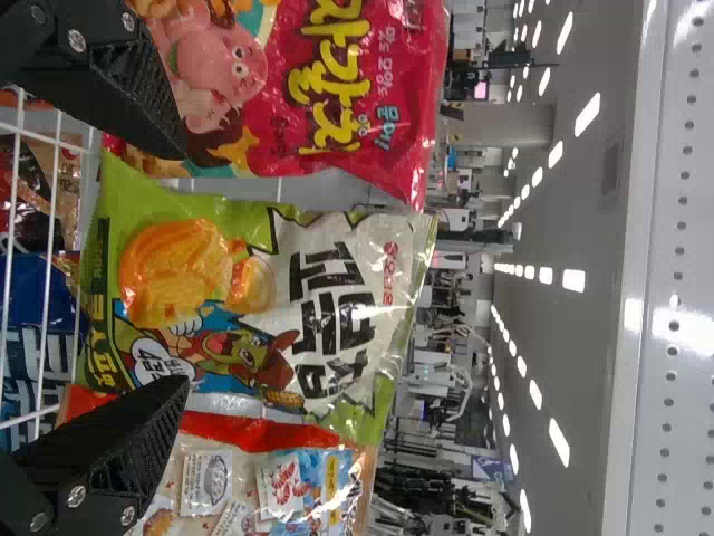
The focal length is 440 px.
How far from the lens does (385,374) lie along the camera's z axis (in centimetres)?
31.0

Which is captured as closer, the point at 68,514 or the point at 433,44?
the point at 68,514

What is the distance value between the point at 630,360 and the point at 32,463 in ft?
1.000

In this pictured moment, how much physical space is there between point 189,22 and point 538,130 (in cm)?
656.5

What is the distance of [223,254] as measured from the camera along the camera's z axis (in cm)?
28.2

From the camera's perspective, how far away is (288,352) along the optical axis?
0.278m

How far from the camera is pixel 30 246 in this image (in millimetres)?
365

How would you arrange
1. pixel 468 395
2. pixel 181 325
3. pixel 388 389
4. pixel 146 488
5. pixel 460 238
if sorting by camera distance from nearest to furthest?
pixel 146 488, pixel 181 325, pixel 388 389, pixel 460 238, pixel 468 395

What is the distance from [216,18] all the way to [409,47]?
0.123 m

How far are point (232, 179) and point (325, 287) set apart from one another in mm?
107

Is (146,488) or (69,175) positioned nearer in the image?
(146,488)

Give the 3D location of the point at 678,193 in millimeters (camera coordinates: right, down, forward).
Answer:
(201, -46, 276)

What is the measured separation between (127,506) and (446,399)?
658.4cm

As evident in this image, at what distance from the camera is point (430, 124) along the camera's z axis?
0.302 meters

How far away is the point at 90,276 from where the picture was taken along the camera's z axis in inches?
10.76

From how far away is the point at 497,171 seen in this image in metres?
6.483

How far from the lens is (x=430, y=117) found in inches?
11.85

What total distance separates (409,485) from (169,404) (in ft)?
13.359

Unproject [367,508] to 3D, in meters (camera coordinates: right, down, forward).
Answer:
(0.004, 0.185, 0.332)

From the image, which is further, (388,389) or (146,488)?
(388,389)

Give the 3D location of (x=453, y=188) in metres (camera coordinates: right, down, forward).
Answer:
(1.303, -1.103, 6.268)

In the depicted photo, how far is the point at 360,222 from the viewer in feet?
1.000

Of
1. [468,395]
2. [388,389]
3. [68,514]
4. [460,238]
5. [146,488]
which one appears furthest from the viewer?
[468,395]
